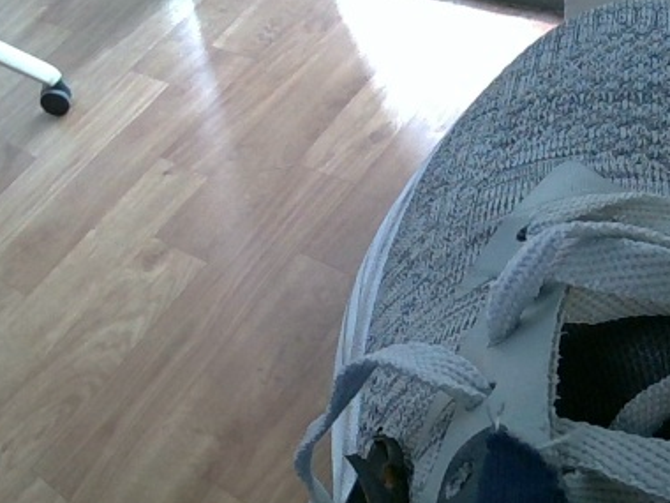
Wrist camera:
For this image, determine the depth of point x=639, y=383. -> I'd say 4.0 in.
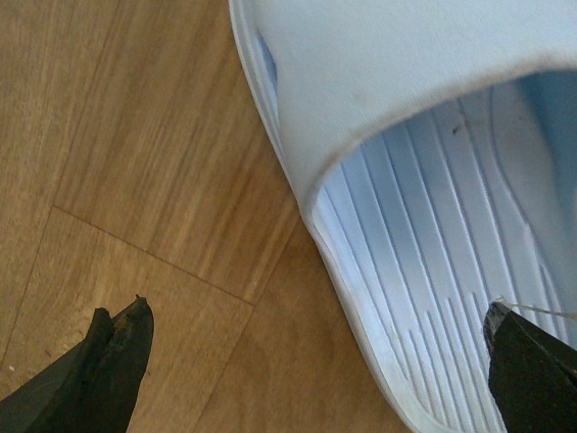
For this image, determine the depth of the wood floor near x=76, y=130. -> I'd say 7.4 in.
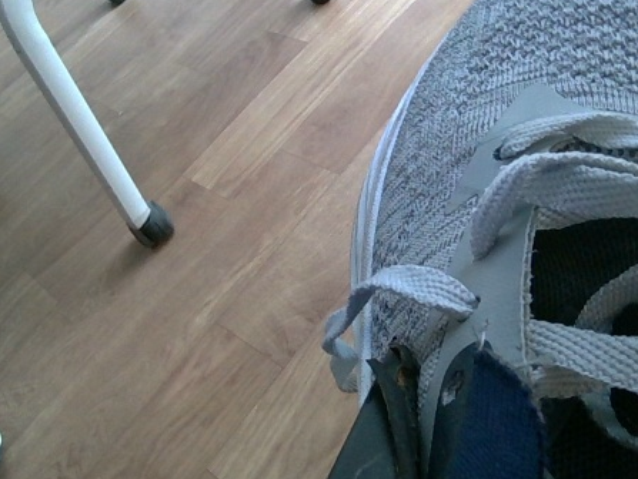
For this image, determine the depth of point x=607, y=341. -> I'd say 3.2 in.
